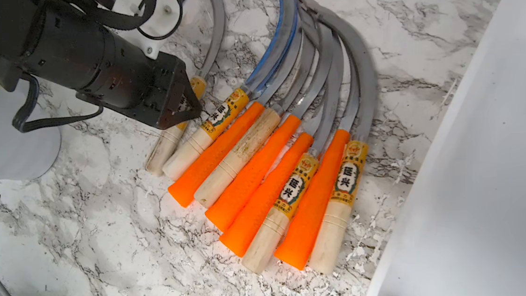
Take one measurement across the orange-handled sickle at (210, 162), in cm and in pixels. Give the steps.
Real span ≈ 14.2 cm
Edge pixels: (175, 199), (263, 107)
Span in pixels = sqrt((263 - 175)^2 + (199 - 107)^2) = 127 px
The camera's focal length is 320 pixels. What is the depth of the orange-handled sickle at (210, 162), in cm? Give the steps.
Depth = focal length * real span / span in pixels = 320 * 14.2 / 127 = 35.8 cm
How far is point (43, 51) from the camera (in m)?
0.198
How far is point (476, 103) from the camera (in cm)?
31.3
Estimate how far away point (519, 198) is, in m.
0.281
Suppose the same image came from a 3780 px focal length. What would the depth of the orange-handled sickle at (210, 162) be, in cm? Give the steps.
Depth = focal length * real span / span in pixels = 3780 * 14.2 / 127 = 422.6 cm
